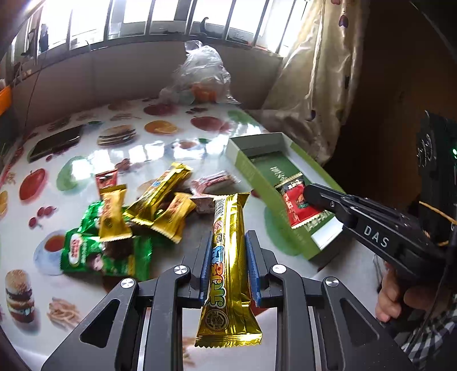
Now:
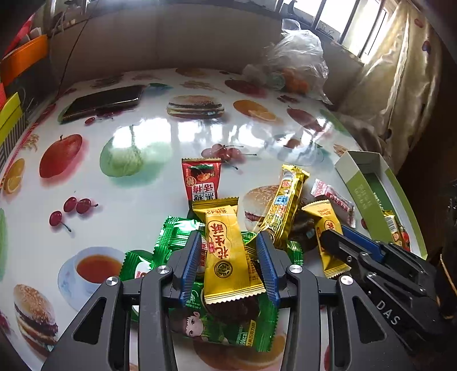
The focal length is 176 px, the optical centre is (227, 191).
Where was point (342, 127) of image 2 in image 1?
[251, 120]
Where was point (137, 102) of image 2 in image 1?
[79, 139]
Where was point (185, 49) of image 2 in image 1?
[115, 86]
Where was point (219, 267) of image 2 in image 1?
[105, 222]
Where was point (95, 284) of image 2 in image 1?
[54, 253]
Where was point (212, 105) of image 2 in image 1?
[128, 131]
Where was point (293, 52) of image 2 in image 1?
[195, 68]
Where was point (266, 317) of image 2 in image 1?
[142, 260]
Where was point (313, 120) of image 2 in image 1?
[217, 122]
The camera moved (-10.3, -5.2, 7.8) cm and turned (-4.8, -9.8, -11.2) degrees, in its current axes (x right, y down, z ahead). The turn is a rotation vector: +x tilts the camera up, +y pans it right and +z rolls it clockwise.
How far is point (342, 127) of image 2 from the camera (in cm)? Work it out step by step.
Same point in image 1: (251, 120)
Lens distortion: too large to triangulate
Depth by eye ≈ 35.5 cm
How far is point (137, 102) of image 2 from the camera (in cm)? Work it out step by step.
Same point in image 1: (79, 139)
Lens distortion: too large to triangulate
Depth by eye ≈ 24.1 cm
